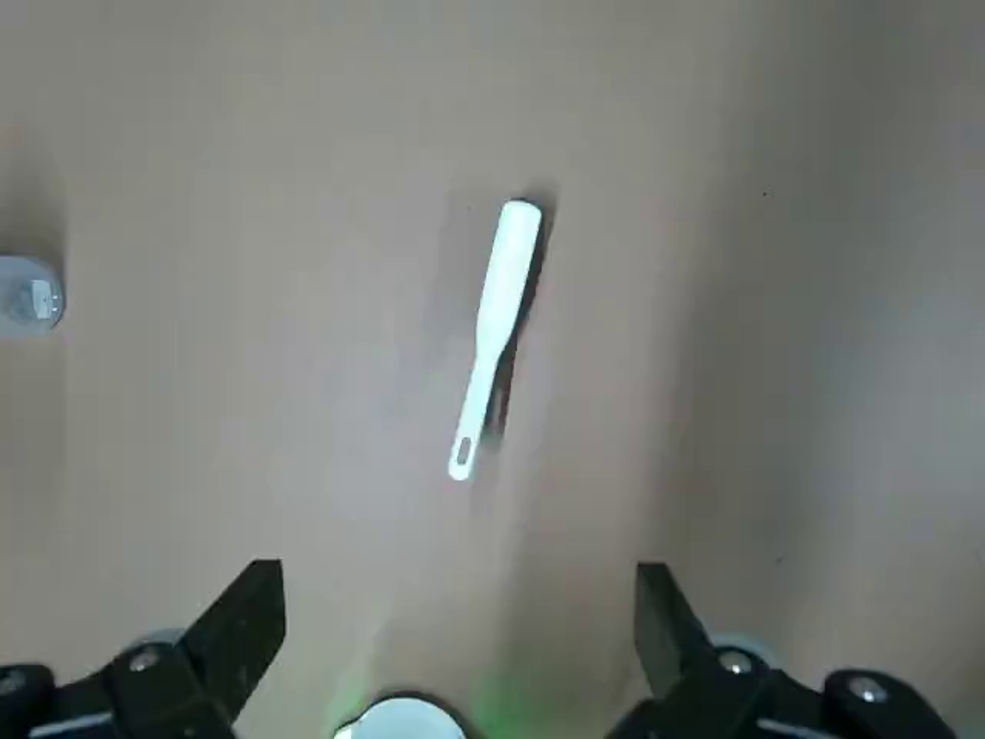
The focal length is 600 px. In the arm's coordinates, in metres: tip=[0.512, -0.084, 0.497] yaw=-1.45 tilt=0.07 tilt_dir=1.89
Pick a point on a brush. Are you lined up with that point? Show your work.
Brush: at (493, 334)
Spot straight below the gripper: (526, 361)
Gap right in the picture ≈ -0.030 m
Gap up in the picture ≈ 0.032 m
Picture right, in the arm's axes = (cos(yaw), sin(yaw)) = (cos(-1.45), sin(-1.45)) = (0.121, -0.993)
Picture up, in the arm's axes = (-sin(yaw), cos(yaw)) = (0.993, 0.121)
Move = gap right × picture right + gap up × picture up = -0.030 × (0.121, -0.993) + 0.032 × (0.993, 0.121) = (0.028, 0.034) m
Target = tip + move = (0.512, -0.084) + (0.028, 0.034) = (0.540, -0.050) m
Length of the move = √(0.028² + 0.034²) = 0.044 m
Lined up (within 0.02 m)? 0.044 ≥ 0.02, so no
